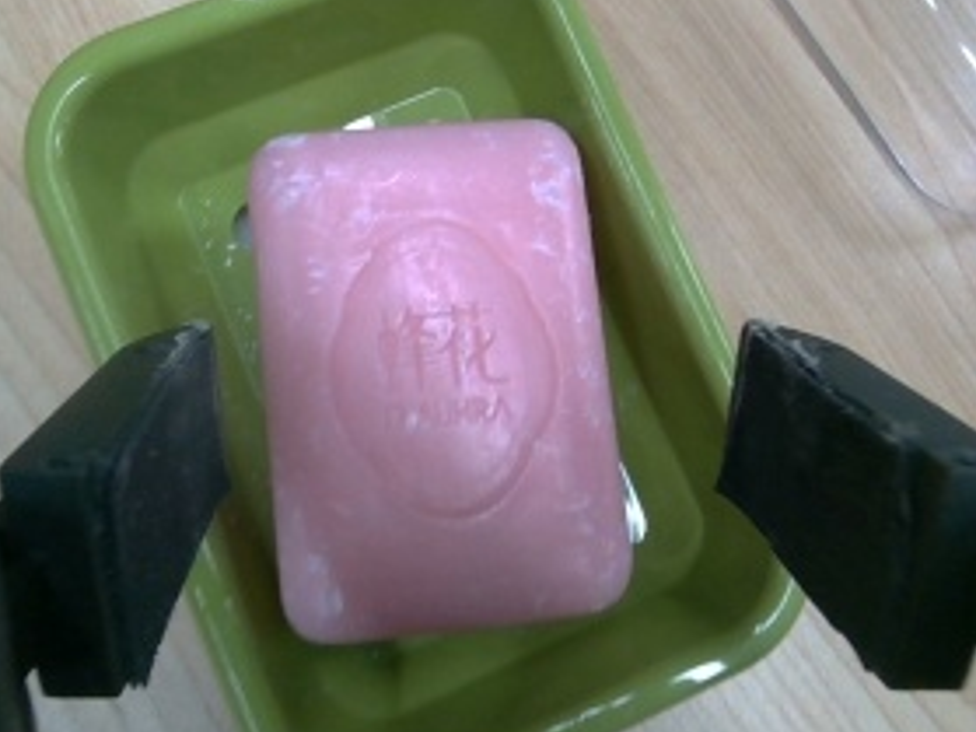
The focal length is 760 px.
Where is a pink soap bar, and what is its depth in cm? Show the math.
Position in the image: (453, 530)
Opposite edges: (411, 132), (461, 627)
Span in the image = sqrt((461 - 411)^2 + (627 - 132)^2) = 498 px
Actual span: about 7.5 cm
Distance = focal length * actual span / span in the image = 760 * 7.5 / 498 = 11.4 cm
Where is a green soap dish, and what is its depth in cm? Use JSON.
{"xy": [421, 29], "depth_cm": 14.1}
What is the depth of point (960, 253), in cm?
16.6
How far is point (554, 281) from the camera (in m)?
0.116
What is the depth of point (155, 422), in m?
0.071
